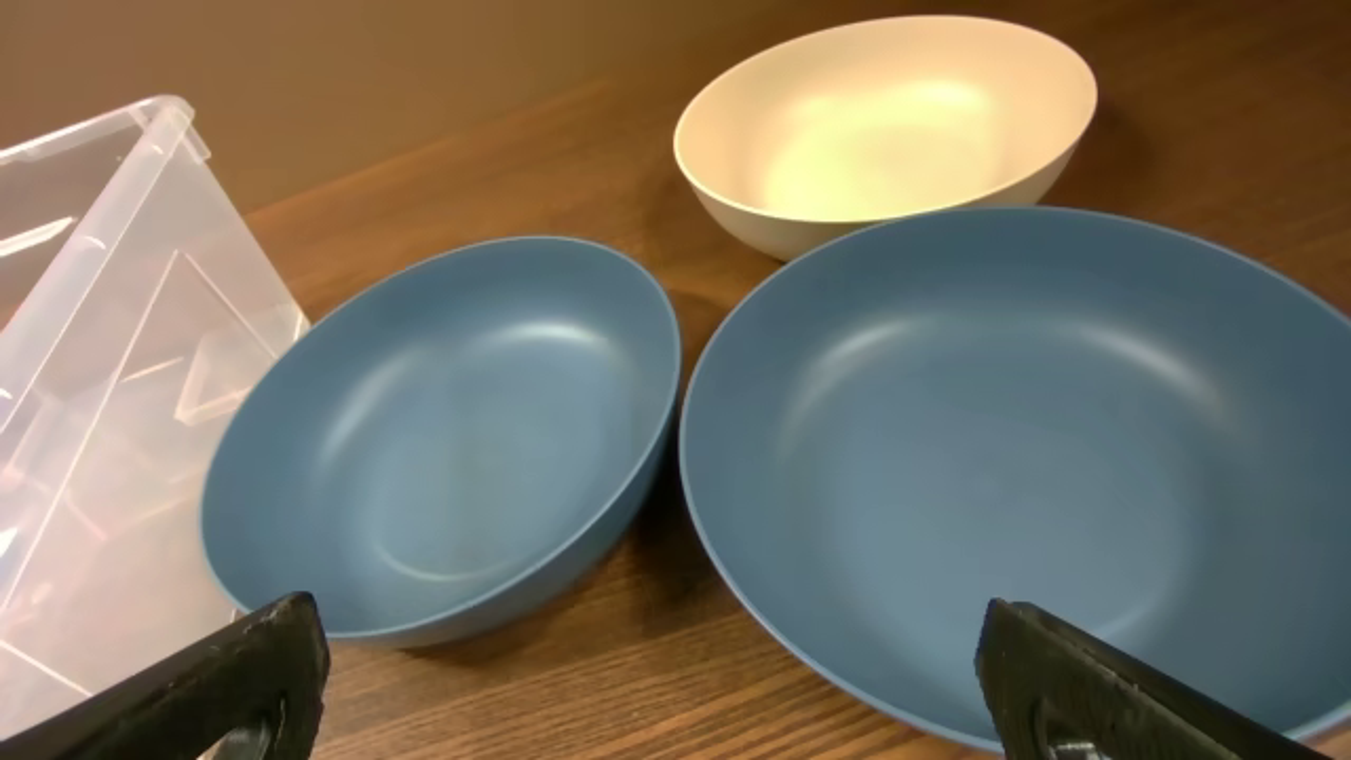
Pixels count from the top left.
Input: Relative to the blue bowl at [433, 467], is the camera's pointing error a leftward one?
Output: no
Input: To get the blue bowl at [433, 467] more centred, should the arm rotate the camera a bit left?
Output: yes
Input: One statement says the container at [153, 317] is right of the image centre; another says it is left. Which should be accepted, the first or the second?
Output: the second
